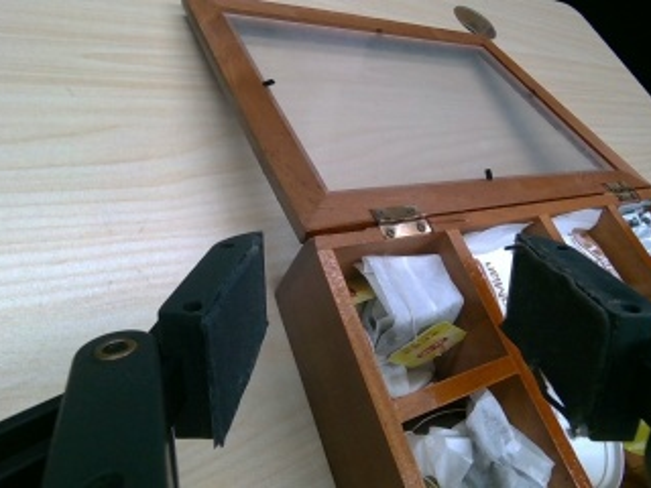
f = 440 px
<question>i need the depth for the point at (x=472, y=314)
Measure in cm. Roughly is fine.</question>
<answer>roughly 18 centimetres</answer>
<question>Would you say the point at (x=82, y=373) sits under 3.4 centimetres away from the camera? Answer yes or no.</question>
<answer>no</answer>
<question>Can you tell how far the point at (x=68, y=214) is from the camera? Measure in cm. Roughly is fine.</question>
<answer>roughly 19 centimetres</answer>
<question>Depth reading at the point at (x=623, y=230)? Measure in cm. Roughly is fine.</question>
<answer>roughly 24 centimetres</answer>
